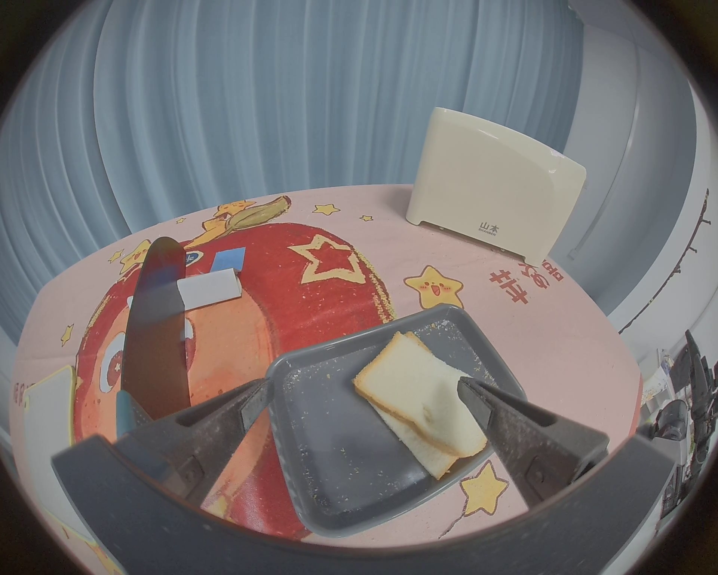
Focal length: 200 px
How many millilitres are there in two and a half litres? There are 2,500 millilitres in two and a half litres.
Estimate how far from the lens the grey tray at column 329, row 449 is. 8.6 centimeters
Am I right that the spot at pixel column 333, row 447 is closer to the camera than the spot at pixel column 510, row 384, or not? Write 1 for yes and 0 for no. 1
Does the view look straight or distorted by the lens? Distorted, like a fisheye view
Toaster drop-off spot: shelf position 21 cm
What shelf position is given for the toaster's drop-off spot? The shelf position given is 21 cm.
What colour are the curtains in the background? Greyish blue
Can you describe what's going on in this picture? A gripper is reaching over a table with a cartoon-patterned cloth, where slices of bread lie on a tray. A toaster stands towards the back of the table, and a long dark blade-like object with a pale handle lies on the left. Pleated curtains hang behind it all.
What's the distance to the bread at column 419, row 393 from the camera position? 10.4 centimeters
